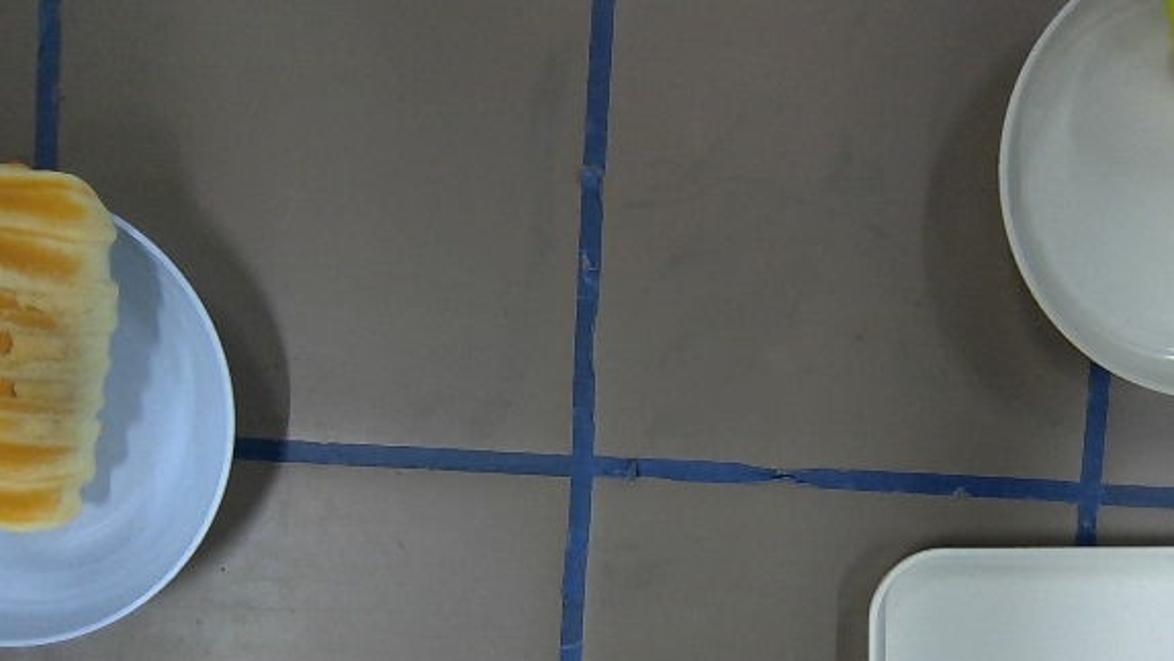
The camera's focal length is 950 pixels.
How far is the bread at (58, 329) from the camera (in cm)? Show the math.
True size ≈ 14.7 cm
Opposite edges: (58, 172), (58, 524)
Size in the image = 524 − 172 = 352 px
Distance = focal length × true size ÷ size in the image = 950 × 14.7 ÷ 352 = 39.7 cm
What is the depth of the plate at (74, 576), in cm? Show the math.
True size ≈ 16.3 cm
Opposite edges: (64, 639), (194, 292)
Size in the image = √((194 − 64)² + (639 − 292)²) = 371 px
Distance = focal length × true size ÷ size in the image = 950 × 16.3 ÷ 371 = 41.7 cm
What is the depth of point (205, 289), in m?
0.429
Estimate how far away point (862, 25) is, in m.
0.429
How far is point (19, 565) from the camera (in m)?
0.429
